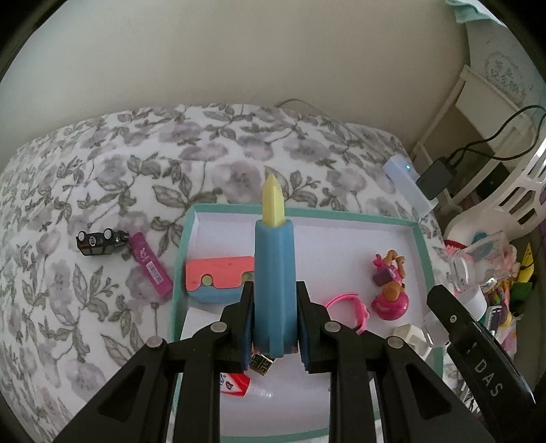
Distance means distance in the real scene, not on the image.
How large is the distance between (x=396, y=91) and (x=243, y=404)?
592 millimetres

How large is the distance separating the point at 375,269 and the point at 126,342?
0.960ft

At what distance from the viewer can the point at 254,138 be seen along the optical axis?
30.4 centimetres

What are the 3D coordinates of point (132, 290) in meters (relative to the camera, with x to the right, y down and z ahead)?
(-0.148, 0.059, 0.181)

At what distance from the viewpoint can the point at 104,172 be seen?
9.40 inches

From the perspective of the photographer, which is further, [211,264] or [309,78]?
[309,78]

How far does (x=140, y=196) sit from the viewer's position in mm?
232

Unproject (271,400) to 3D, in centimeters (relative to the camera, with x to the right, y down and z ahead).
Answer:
(-0.1, 15.6, 15.2)

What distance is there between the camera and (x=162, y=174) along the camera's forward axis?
250mm

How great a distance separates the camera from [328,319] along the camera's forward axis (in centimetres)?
8.5

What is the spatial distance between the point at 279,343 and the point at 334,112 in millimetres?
461

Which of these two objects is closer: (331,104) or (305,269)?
(305,269)

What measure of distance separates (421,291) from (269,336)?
24.2cm

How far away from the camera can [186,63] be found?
282mm

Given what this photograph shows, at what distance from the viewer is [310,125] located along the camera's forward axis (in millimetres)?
345

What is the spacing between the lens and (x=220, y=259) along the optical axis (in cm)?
19.0

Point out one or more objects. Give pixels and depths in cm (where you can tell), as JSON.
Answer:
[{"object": "glue tube", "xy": [239, 387], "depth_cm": 13.9}, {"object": "pink figurine", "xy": [389, 290], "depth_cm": 18.1}, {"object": "teal-rimmed white tray", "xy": [421, 245], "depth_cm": 23.1}, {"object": "black toy car", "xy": [101, 240], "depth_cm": 17.0}, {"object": "pink ring", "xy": [348, 307]}, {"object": "magenta stick", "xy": [152, 268], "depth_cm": 18.6}]

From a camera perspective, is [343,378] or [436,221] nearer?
[343,378]
